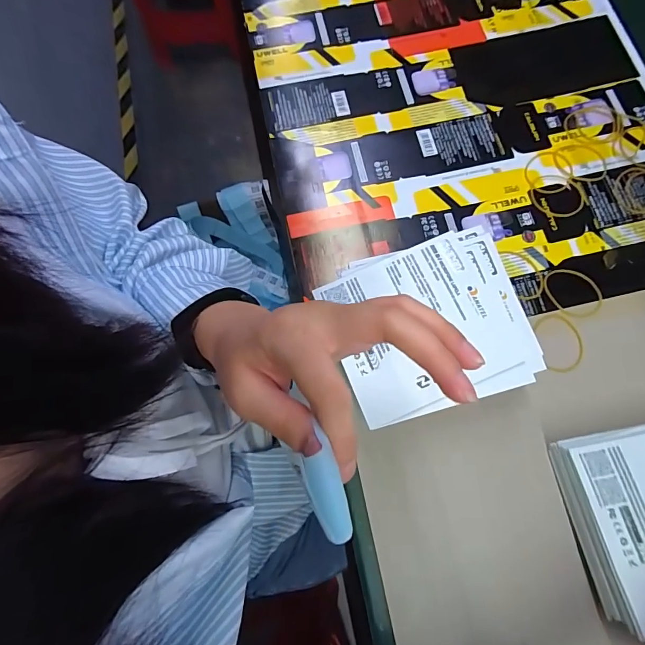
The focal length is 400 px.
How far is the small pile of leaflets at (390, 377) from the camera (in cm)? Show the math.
Opposite edges: (341, 364), (521, 305)
Actual size ≈ 14.0 cm
Size in the image = √((521 − 341)² + (364 − 305)²) = 189 px
Distance = focal length × actual size / size in the image = 400 × 14.0 / 189 = 29.6 cm
